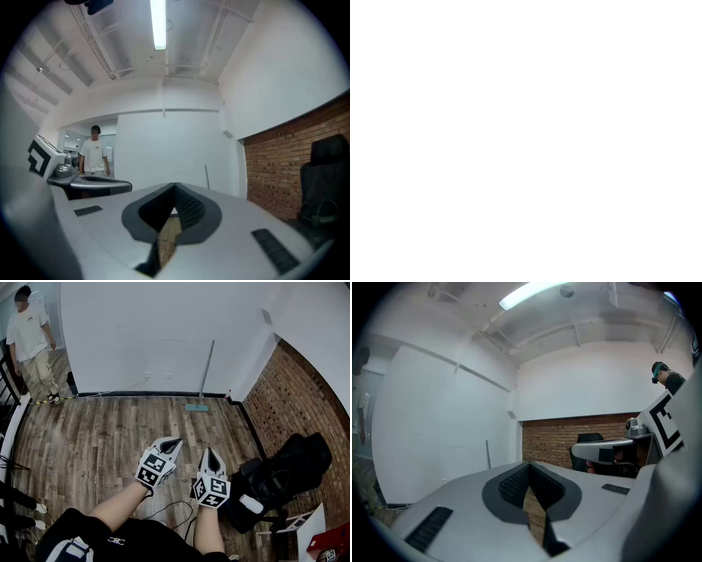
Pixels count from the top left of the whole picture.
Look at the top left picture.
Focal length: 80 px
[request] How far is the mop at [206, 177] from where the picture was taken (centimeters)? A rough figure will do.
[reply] Roughly 137 cm.
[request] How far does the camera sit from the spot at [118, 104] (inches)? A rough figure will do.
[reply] 59 in or so.
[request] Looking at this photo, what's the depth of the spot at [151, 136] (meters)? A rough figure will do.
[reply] It's roughly 1.46 m from the lens.
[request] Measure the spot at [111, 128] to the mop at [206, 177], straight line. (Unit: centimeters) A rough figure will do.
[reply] About 375 cm, straight-line.
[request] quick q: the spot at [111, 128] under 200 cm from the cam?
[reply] No.
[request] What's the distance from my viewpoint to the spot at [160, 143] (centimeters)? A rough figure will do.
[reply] Around 145 cm.
